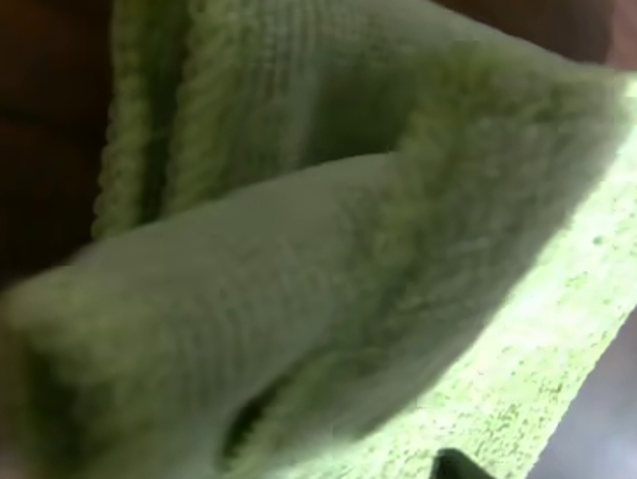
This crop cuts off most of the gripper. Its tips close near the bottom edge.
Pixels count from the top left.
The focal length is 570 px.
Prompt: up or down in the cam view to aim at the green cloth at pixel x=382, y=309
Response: up

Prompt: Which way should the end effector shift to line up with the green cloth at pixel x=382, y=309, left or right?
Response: right

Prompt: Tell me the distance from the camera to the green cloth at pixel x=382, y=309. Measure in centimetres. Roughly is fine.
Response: 8

